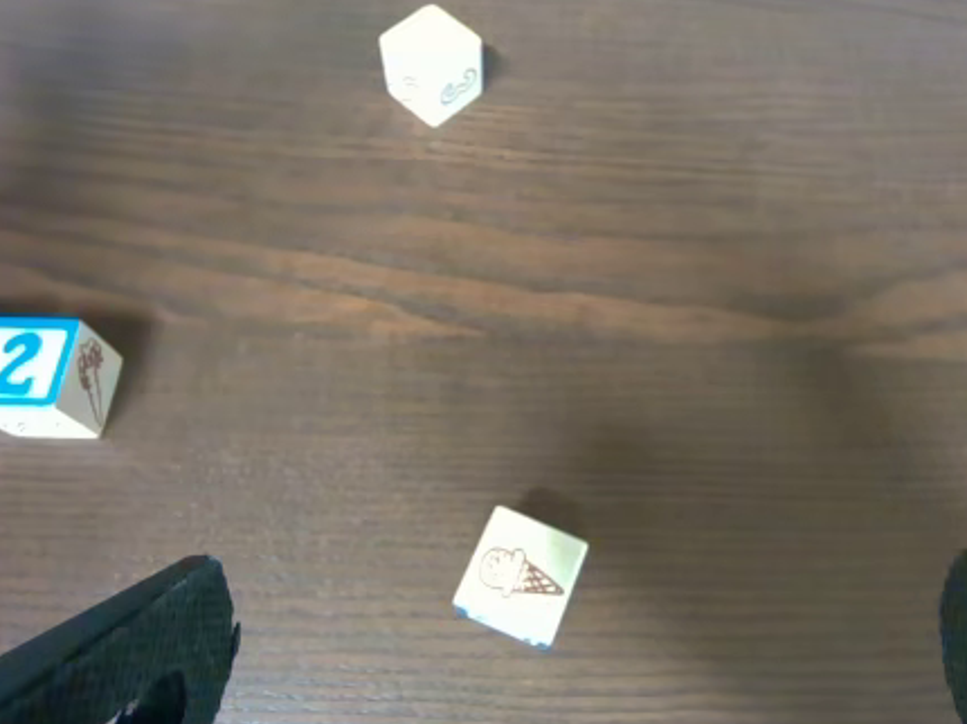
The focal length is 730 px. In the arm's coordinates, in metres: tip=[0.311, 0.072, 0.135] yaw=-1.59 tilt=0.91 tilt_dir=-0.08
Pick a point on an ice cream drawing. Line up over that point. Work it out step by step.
Ice cream drawing: pixel (509, 574)
Spot straight below the gripper: (537, 677)
Gap right in the picture ≈ -0.009 m
Gap up in the picture ≈ 0.025 m
Picture right, in the arm's axes = (cos(yaw), sin(yaw)) = (cos(-1.59), sin(-1.59)) = (-0.019, -1.000)
Picture up, in the arm's axes = (-sin(yaw), cos(yaw)) = (1.000, -0.019)
Move = gap right × picture right + gap up × picture up = -0.009 × (-0.019, -1.000) + 0.025 × (1.000, -0.019) = (0.025, 0.009) m
Goal = tip + move = (0.311, 0.072) + (0.025, 0.009) = (0.336, 0.081) m
Distance to move = √(0.025² + 0.009²) = 0.027 m
Lined up before moving (within 0.02 m)? 0.027 ≥ 0.02, so no
